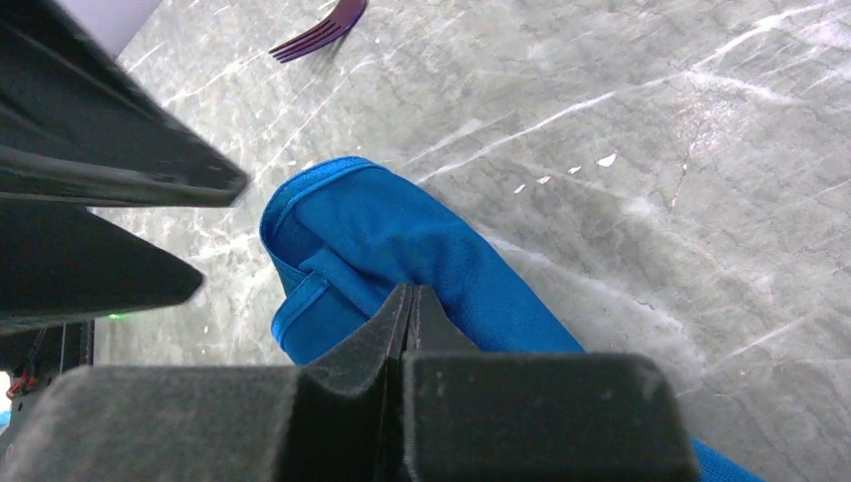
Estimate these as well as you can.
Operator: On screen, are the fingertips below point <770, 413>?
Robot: No.
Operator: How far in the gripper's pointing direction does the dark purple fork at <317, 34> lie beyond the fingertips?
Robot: Approximately 15.6 centimeters.
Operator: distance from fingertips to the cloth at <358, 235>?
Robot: It's 2.9 centimeters.
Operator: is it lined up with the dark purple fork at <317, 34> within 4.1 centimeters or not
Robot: no
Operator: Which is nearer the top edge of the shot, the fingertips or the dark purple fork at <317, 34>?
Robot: The dark purple fork at <317, 34> is nearer the top of the shot than the fingertips.
